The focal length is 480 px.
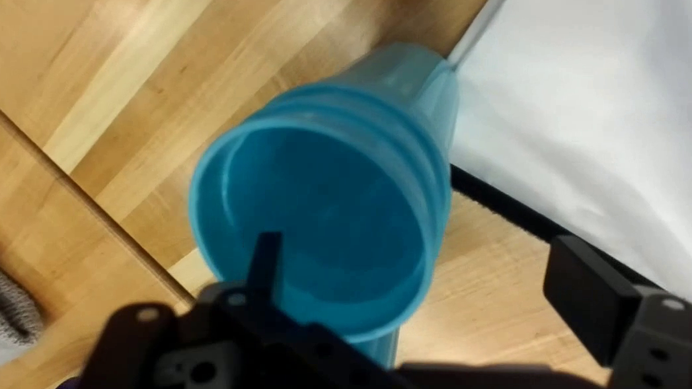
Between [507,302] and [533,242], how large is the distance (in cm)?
4.8

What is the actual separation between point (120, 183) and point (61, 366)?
265 millimetres

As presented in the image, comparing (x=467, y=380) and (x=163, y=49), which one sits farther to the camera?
(x=163, y=49)

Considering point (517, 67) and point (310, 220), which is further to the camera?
point (517, 67)

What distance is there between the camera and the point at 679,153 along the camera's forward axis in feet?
0.78

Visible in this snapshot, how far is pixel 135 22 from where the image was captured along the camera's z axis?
10.99 inches

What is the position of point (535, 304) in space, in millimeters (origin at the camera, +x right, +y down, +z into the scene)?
(117, 68, 304)

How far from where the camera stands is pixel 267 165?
0.566ft

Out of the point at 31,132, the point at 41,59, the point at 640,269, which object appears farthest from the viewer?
the point at 31,132

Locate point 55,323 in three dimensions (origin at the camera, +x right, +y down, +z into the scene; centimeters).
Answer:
(-27.6, 12.2, 44.9)

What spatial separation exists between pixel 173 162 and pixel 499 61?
0.21 metres

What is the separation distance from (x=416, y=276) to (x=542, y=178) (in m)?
0.14

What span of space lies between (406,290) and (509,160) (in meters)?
0.14

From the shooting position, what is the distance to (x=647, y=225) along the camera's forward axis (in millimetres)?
257

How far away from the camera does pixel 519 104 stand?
9.59 inches

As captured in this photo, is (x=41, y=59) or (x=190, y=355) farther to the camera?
(x=41, y=59)

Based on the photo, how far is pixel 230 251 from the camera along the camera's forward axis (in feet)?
0.54

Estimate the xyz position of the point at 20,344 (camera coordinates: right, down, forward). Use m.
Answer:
(-0.291, 0.134, 0.421)

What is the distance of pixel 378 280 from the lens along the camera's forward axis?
163 millimetres

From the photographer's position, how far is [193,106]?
11.66 inches

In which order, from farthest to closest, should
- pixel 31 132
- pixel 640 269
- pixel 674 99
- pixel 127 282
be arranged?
1. pixel 127 282
2. pixel 31 132
3. pixel 640 269
4. pixel 674 99

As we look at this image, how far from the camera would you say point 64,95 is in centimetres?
31.8

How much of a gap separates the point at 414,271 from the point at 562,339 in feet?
0.69
